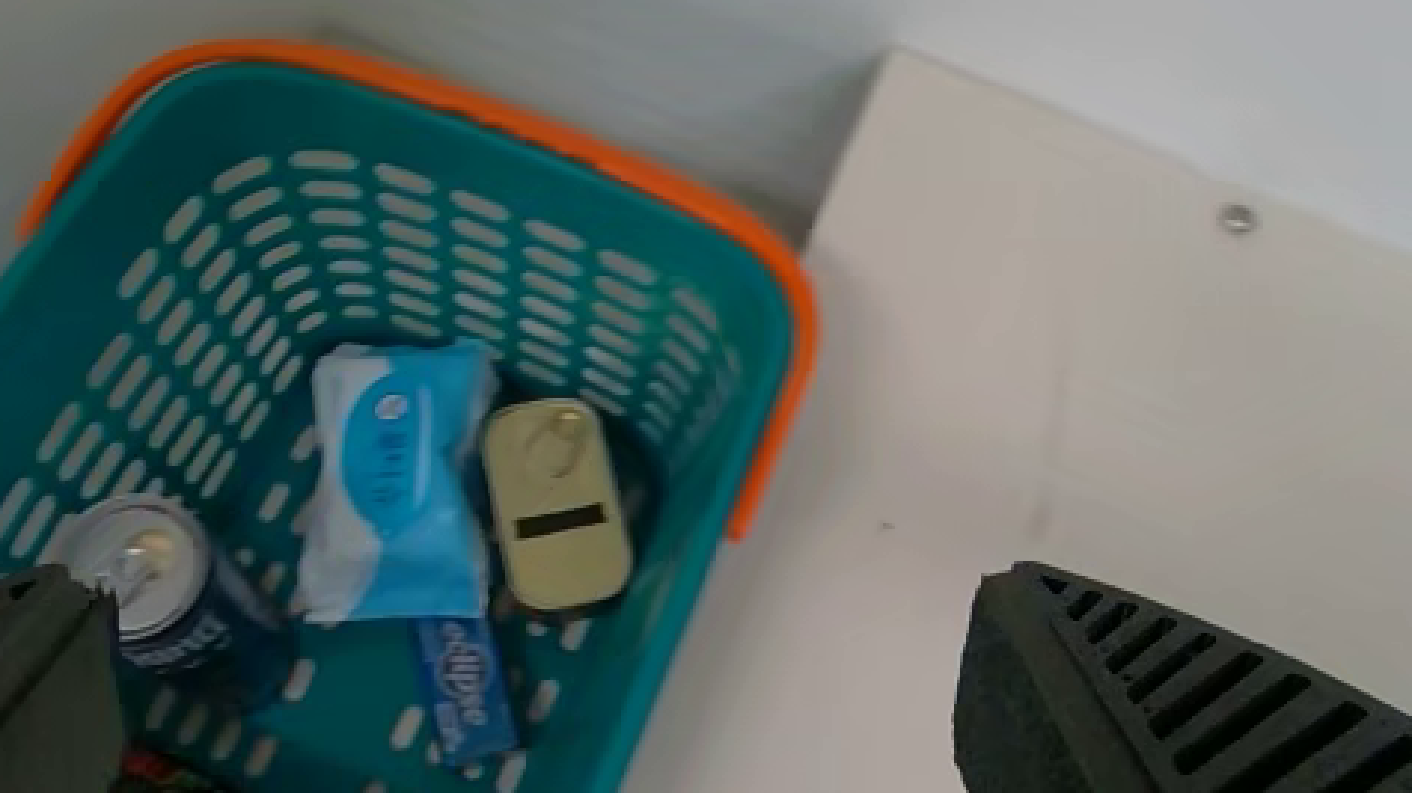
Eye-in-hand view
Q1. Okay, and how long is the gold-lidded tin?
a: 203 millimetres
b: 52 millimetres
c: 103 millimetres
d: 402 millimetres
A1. c: 103 millimetres

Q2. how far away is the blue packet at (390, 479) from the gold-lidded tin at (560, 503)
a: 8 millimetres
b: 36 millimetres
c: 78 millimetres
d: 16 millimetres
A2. c: 78 millimetres

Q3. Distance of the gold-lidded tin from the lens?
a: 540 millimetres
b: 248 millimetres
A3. a: 540 millimetres

